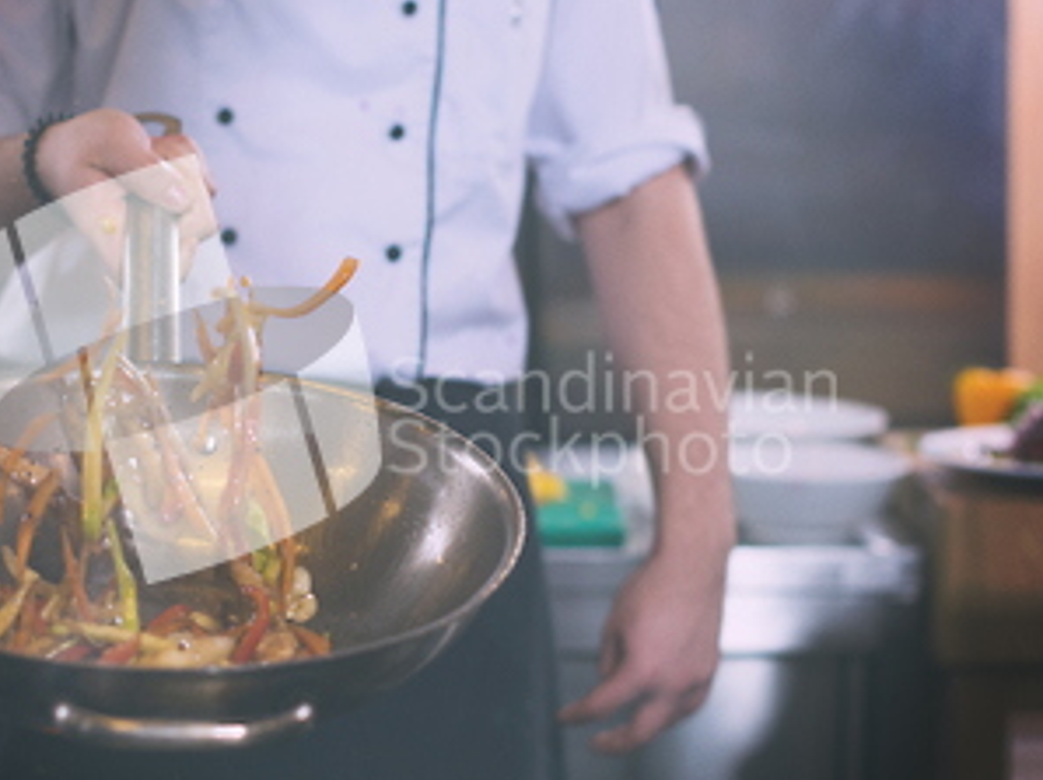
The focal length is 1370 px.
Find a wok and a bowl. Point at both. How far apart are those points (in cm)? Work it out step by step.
Wok: pixel (351, 557), depth ~ 70.2 cm
Bowl: pixel (810, 487), depth ~ 110.2 cm
Offset across the image ~ 35.8 cm
Depth offset = 110.2 - 70.2 = 40.0 cm
Total distance = sqrt(offset across the image**2 + depth offset**2) = sqrt(35.8**2 + 40.0**2) = 53.7 cm
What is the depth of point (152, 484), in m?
0.654
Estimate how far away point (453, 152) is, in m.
0.881
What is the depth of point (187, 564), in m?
0.668
